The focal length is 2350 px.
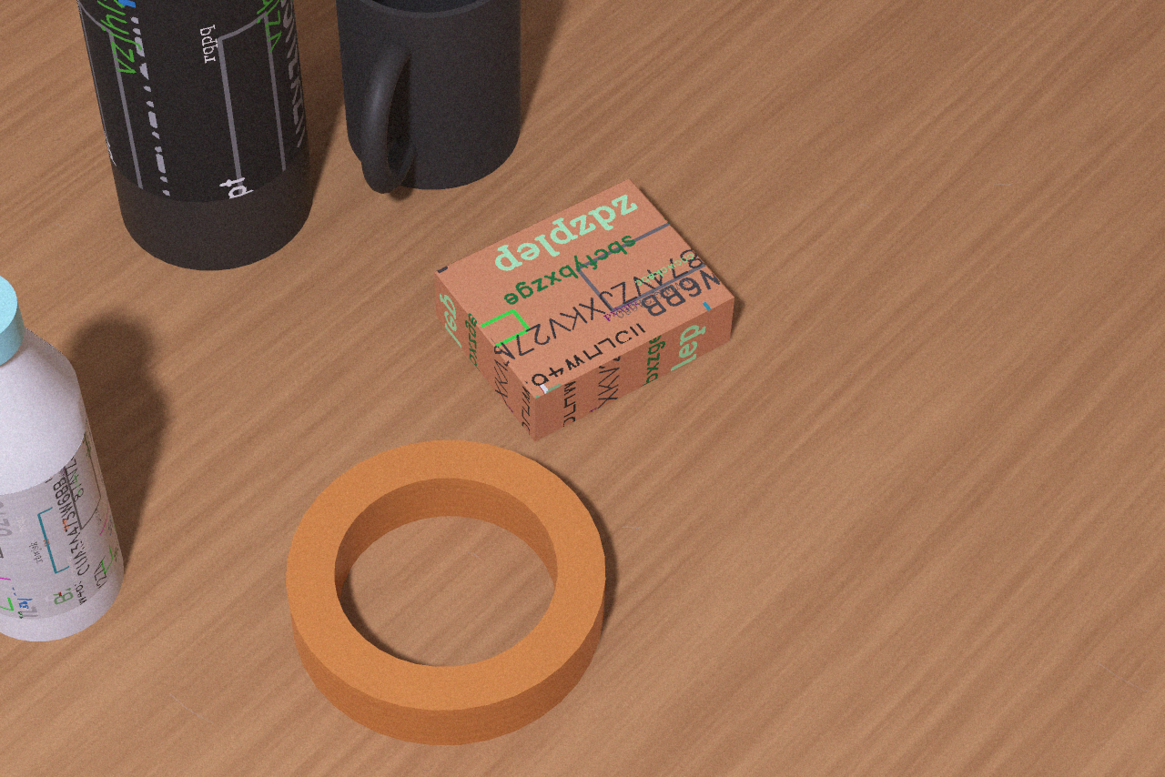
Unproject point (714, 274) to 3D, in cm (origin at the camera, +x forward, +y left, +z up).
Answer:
(87.6, -4.9, 4.3)

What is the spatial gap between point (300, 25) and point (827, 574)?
1.114ft

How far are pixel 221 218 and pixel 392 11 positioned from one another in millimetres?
102

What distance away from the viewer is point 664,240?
0.885 m

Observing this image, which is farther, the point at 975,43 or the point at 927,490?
the point at 975,43

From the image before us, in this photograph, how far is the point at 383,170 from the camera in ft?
2.880

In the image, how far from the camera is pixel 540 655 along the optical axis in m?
0.780

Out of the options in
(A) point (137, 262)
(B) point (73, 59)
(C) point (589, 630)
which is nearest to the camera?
(C) point (589, 630)

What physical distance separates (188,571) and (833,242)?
28.3cm

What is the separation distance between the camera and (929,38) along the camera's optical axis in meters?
0.992

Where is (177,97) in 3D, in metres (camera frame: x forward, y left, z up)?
(0.831, 0.143, 0.103)

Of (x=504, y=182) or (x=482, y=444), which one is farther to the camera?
(x=504, y=182)

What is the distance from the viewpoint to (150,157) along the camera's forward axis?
2.823ft

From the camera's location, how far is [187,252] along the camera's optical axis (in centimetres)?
90.0

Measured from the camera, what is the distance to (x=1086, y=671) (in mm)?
809

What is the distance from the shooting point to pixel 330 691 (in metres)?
0.787

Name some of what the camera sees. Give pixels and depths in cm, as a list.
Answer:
- mug [430,88]: 88.9 cm

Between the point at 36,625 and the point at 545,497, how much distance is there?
179mm
